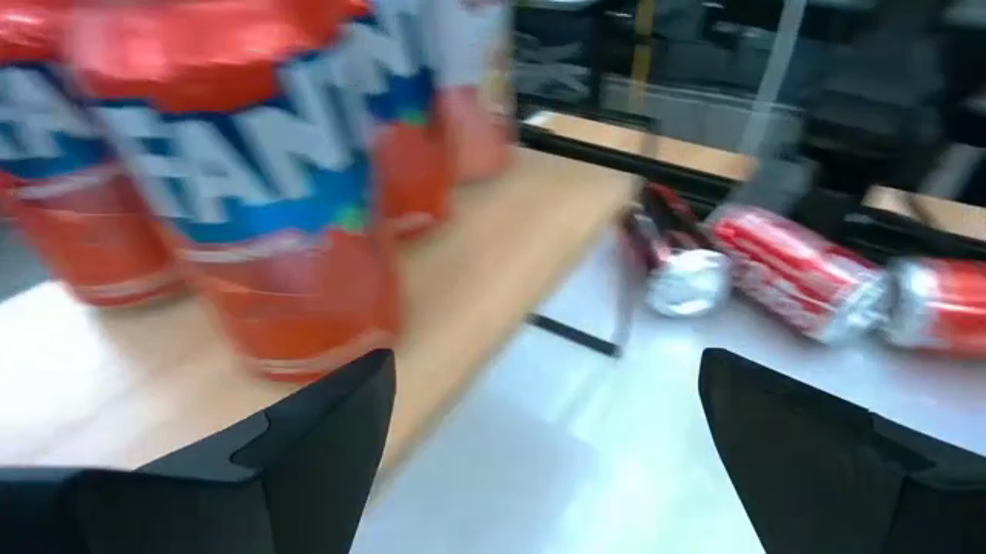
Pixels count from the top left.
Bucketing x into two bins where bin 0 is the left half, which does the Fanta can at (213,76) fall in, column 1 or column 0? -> column 0
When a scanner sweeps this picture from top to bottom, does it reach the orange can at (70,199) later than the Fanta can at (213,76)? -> yes
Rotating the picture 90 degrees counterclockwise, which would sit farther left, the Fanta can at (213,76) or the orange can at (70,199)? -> the Fanta can
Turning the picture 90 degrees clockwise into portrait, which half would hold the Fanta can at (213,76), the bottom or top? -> top
